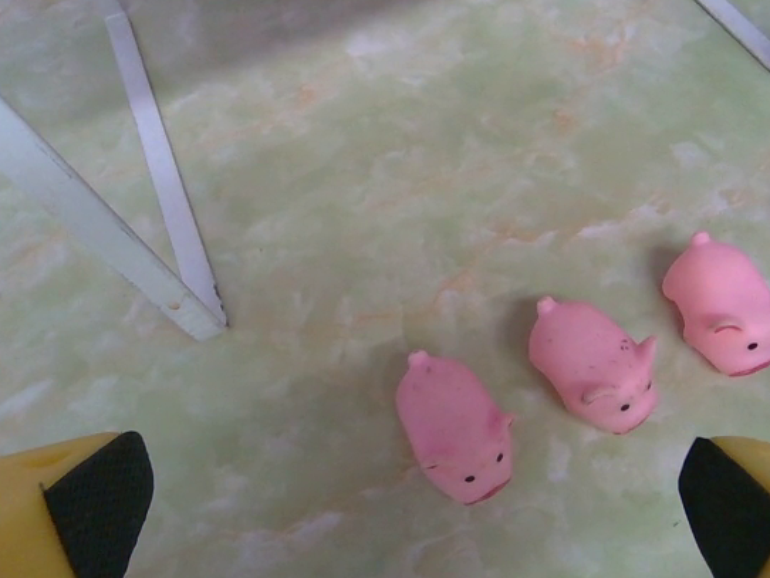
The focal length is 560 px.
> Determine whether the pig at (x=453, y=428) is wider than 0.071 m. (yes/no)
no
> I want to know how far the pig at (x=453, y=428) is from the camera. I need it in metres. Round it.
The distance between the camera and the pig at (x=453, y=428) comes out to 0.17 m.
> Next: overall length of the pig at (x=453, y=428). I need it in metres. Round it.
A ruler laid along the pig at (x=453, y=428) would read about 0.05 m.
